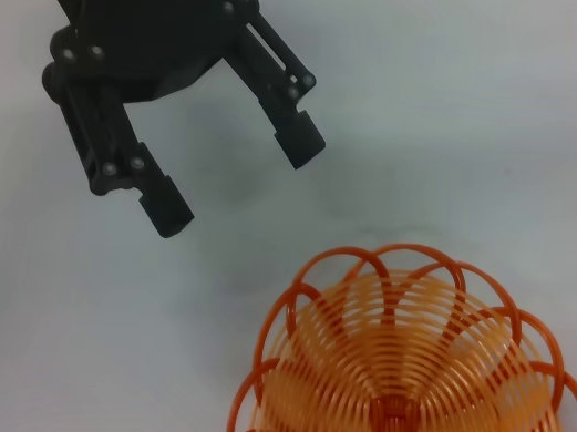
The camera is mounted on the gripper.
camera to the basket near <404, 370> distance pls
Around 27.0 cm.

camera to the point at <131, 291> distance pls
Around 30.4 cm.

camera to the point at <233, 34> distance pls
Around 23.3 cm.

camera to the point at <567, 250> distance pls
Around 31.6 cm.

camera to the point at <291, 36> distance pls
Around 40.0 cm.

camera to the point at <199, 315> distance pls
Around 29.7 cm.

